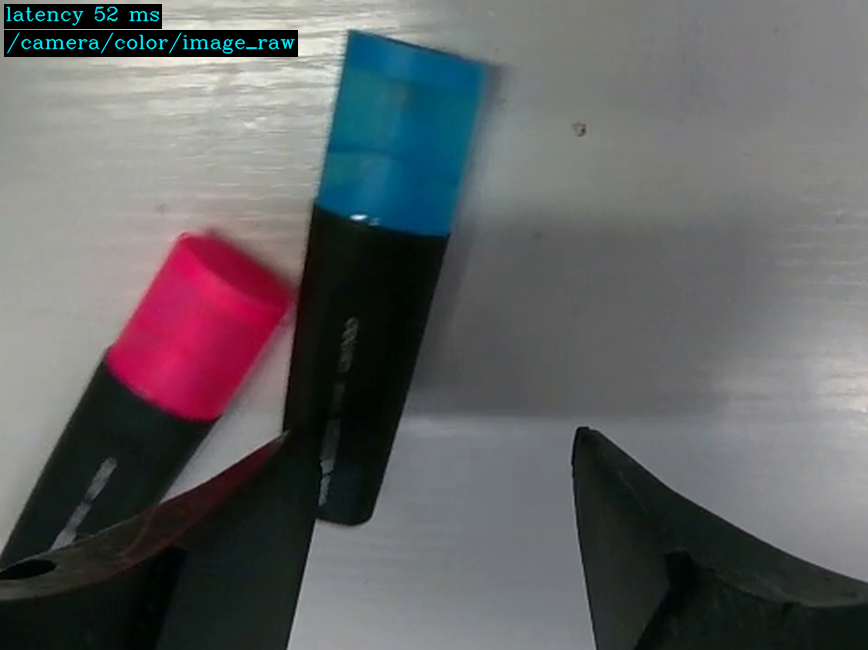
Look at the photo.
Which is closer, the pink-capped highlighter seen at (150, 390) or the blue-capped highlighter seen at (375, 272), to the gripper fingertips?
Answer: The blue-capped highlighter.
